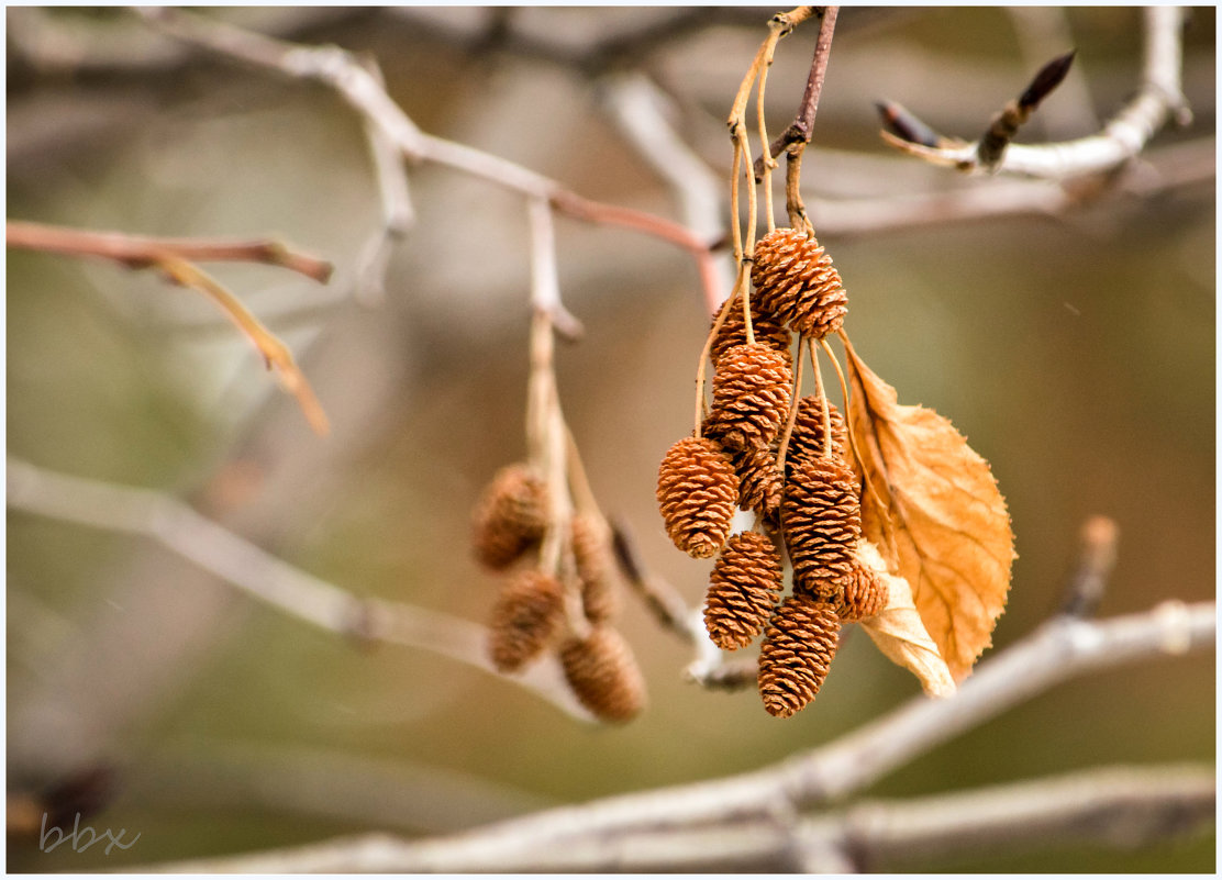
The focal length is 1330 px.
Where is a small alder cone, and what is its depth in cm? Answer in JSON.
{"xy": [821, 524], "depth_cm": 12.4}
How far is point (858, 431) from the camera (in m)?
0.138
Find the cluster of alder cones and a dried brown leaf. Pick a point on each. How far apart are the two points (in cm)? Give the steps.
Cluster of alder cones: pixel (775, 486), depth ≈ 12.6 cm
Dried brown leaf: pixel (933, 514), depth ≈ 13.6 cm
Difference across the image ≈ 1.8 cm
Depth difference = 13.6 - 12.6 = 1.0 cm
Distance = √(difference across the image² + depth difference²) = √(1.8² + 1.0²) = 2.1 cm
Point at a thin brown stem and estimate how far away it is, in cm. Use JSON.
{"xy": [162, 249], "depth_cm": 16.4}
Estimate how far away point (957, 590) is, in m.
0.137
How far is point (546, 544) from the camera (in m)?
0.176
